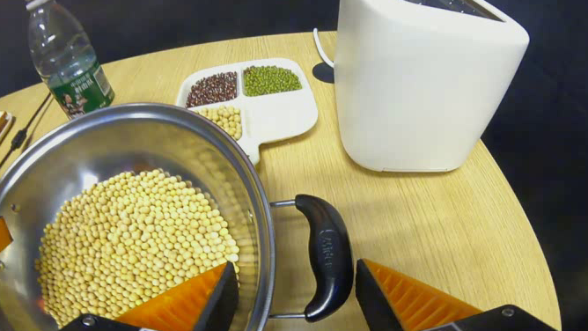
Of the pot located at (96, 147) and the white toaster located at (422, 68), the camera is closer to the white toaster.
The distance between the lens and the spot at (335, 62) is 31.4 centimeters.
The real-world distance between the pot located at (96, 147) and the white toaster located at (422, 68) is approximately 27.2 centimeters.
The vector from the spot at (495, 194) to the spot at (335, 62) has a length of 24.3 centimeters.
